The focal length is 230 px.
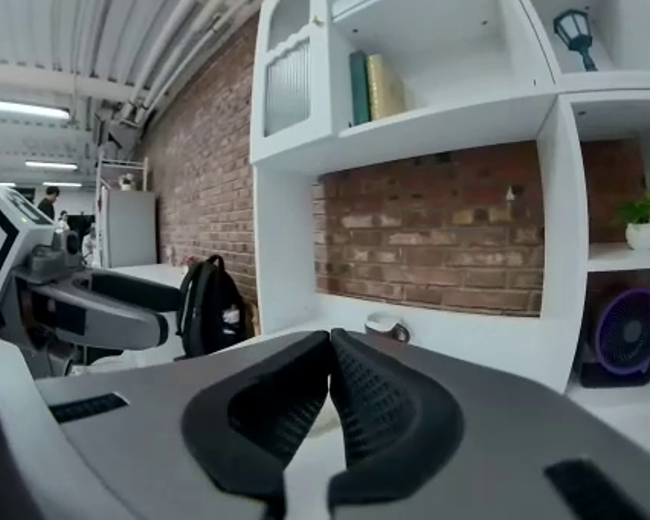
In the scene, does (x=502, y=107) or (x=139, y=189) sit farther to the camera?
(x=139, y=189)

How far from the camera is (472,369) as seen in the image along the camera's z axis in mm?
71

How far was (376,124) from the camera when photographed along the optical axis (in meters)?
0.39

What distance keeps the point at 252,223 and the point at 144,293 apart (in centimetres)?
104.5

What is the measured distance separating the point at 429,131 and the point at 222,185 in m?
1.32

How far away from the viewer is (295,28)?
45.8 cm

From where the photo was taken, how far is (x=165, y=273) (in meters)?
1.73

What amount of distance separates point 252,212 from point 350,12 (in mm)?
1013

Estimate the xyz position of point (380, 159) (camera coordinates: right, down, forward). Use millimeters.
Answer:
(165, -292, 623)

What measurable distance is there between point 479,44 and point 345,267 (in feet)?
2.81

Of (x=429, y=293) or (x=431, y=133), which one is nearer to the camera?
(x=431, y=133)

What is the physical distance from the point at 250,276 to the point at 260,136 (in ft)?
2.81

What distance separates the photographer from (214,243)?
1.50 metres

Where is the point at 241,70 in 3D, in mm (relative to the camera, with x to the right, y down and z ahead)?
(-548, -1183, 1121)

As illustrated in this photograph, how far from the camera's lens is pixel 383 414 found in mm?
77

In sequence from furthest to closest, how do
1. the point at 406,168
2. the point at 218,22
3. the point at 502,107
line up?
the point at 218,22 > the point at 406,168 > the point at 502,107

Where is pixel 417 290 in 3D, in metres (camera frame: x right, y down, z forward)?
(0.295, 0.104, 0.724)

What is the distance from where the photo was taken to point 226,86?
4.052 ft

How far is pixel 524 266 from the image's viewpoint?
1.725ft

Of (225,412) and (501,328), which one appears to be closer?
(225,412)

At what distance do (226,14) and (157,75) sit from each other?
110.4 centimetres

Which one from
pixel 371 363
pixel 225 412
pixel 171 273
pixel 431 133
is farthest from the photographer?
pixel 171 273

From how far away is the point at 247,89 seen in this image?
1.11 metres
